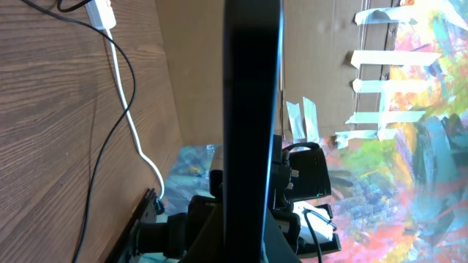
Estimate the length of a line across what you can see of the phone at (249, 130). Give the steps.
Actual span ≈ 1.0 cm
Edge pixels: (224, 130), (273, 131)
Span in the image = √((273 - 224)² + (131 - 130)²) = 49 px
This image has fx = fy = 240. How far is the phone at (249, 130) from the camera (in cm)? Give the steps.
Distance from the camera = focal length · actual span / span in the image = 240 · 1.0 / 49 = 4.9 cm
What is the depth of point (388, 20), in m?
0.85
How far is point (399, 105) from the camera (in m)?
0.98
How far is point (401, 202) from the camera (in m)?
1.18
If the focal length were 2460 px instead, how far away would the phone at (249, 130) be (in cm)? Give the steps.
Distance from the camera = focal length · actual span / span in the image = 2460 · 1.0 / 49 = 50.2 cm
